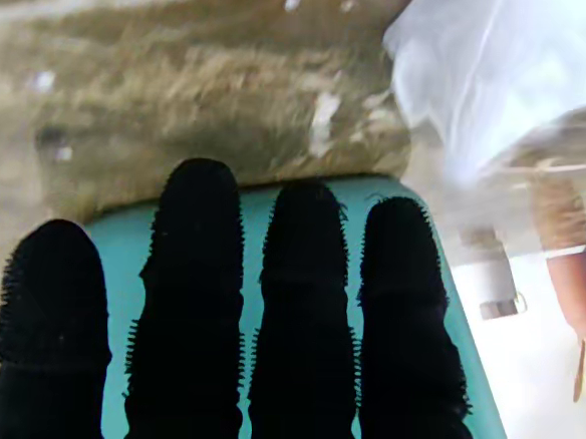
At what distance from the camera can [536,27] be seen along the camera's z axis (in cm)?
11.9

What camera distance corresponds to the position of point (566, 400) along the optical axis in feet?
1.97

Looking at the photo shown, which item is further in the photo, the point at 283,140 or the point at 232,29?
the point at 283,140

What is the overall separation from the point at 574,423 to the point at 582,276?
0.582 feet

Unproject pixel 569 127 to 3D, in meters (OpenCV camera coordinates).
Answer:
(0.104, -0.034, 0.208)

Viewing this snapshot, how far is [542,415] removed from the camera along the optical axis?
0.59m

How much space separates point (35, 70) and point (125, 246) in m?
0.08

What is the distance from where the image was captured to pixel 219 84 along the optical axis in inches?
5.13

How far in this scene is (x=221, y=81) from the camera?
12.9 centimetres

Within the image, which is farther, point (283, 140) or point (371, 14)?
point (283, 140)

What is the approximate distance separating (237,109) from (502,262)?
576 mm

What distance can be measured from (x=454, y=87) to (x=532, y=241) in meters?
0.39

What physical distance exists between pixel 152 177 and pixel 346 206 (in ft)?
0.22

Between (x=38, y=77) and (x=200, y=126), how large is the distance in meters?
0.04

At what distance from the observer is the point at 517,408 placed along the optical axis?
59.0cm

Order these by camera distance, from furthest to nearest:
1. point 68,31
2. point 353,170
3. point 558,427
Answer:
point 558,427 > point 353,170 > point 68,31

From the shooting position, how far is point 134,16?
4.06 inches

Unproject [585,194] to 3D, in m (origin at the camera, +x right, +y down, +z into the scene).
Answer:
(0.174, -0.014, 0.326)

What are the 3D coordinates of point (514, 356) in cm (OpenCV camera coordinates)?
(25.2, 15.6, 61.1)

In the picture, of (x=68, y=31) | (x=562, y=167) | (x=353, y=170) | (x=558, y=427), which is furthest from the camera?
(x=558, y=427)

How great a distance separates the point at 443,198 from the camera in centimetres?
27.2

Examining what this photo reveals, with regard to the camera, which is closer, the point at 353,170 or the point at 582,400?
the point at 353,170

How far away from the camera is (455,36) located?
114 millimetres
